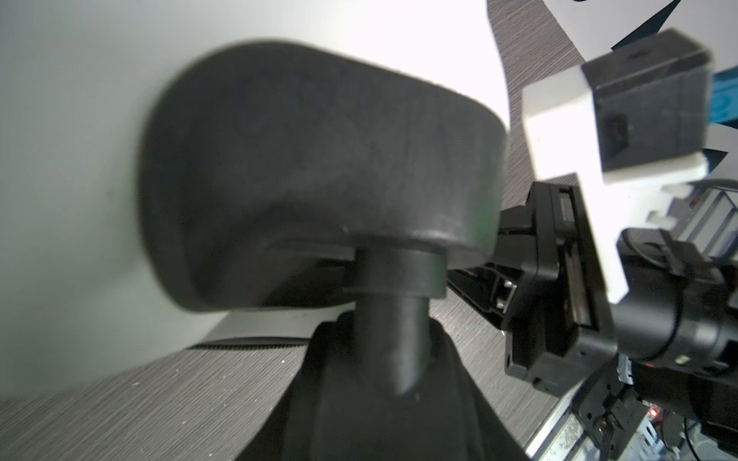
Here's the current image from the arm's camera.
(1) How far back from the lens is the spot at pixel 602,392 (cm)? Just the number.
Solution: 29.6
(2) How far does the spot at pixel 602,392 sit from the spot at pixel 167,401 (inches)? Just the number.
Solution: 17.5
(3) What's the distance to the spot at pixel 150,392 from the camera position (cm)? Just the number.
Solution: 21.5
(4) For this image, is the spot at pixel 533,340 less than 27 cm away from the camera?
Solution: Yes
